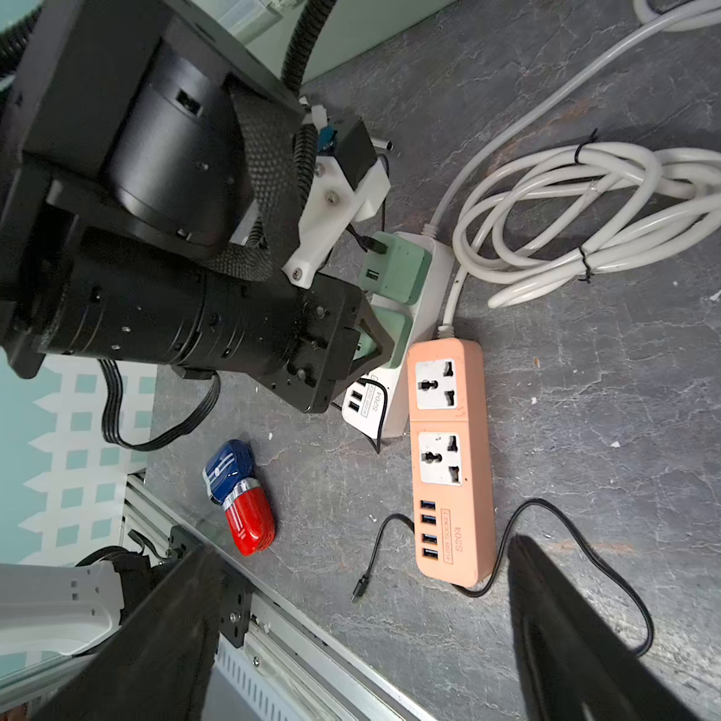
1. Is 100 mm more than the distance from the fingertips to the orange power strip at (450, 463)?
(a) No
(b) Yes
(a)
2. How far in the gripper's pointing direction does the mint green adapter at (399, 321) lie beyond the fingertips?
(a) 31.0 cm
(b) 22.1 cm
(b)
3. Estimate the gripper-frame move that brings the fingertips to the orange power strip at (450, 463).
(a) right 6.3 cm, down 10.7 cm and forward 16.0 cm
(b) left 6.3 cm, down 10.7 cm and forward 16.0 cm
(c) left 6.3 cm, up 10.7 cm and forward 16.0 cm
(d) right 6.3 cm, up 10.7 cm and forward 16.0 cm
(a)
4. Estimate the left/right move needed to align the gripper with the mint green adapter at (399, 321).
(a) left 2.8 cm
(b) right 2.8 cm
(b)
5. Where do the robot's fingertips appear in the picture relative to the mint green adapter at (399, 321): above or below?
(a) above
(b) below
(b)
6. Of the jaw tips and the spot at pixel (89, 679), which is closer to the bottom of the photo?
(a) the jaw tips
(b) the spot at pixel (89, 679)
(b)
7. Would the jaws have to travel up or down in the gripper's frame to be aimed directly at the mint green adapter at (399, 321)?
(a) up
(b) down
(b)
